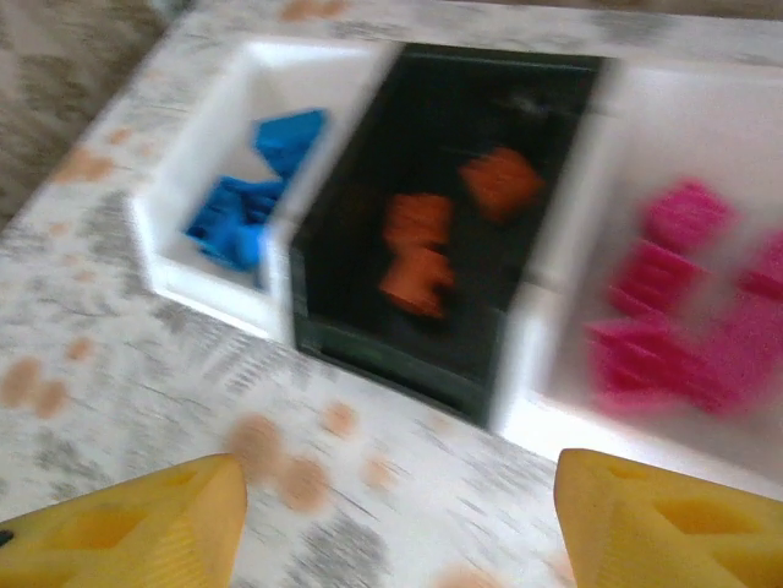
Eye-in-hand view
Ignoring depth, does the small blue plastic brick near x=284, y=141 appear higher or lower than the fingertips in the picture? Higher
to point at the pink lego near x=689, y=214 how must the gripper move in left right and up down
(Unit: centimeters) 14.9 centimetres to the right / 0.7 centimetres up
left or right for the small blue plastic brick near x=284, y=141 Left
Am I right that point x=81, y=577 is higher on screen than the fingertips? No
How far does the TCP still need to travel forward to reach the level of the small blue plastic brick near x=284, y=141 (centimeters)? Around 23.4 centimetres
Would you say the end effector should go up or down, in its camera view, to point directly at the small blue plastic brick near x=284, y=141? Up
